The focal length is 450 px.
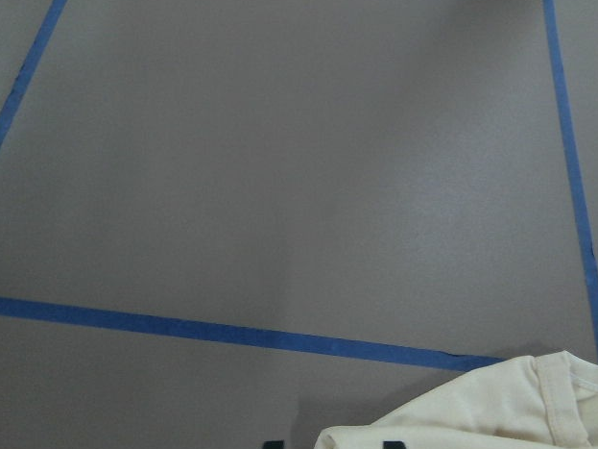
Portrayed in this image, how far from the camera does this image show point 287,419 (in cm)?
24.0

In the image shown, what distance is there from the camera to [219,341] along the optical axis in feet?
0.829

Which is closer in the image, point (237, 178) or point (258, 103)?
point (237, 178)

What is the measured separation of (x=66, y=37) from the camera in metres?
0.331

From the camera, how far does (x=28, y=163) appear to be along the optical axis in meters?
0.288

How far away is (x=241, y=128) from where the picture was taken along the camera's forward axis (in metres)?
0.312

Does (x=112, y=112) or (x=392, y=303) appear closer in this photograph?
(x=392, y=303)

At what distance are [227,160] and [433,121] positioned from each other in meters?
0.152

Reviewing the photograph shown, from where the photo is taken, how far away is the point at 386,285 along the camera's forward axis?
27.4 centimetres

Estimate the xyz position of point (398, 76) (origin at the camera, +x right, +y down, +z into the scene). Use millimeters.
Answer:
(76, -113, 341)

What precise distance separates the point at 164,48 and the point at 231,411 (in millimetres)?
258

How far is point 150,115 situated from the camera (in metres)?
0.310

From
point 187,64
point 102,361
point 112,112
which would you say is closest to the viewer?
point 102,361

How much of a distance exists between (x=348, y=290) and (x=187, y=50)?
214mm

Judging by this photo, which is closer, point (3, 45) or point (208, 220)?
point (208, 220)

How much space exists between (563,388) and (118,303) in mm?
259

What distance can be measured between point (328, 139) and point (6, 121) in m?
0.217

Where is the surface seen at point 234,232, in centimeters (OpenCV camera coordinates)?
(-4.0, 0.5, 28.0)

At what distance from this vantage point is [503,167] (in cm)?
31.5

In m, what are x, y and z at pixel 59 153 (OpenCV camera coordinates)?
(-0.156, -0.046, 0.293)

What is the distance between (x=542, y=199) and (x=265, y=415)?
0.232 meters

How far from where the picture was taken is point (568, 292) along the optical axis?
0.281m

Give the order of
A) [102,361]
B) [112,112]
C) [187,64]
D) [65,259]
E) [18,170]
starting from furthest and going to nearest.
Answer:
[187,64] → [112,112] → [18,170] → [65,259] → [102,361]
